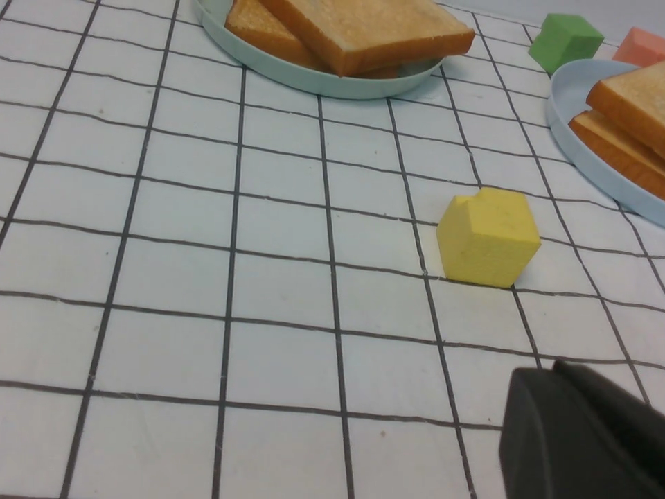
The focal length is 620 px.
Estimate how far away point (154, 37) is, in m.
0.40
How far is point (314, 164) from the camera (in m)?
0.35
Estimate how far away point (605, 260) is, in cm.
35.5
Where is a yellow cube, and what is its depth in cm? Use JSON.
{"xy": [490, 237], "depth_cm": 29.3}
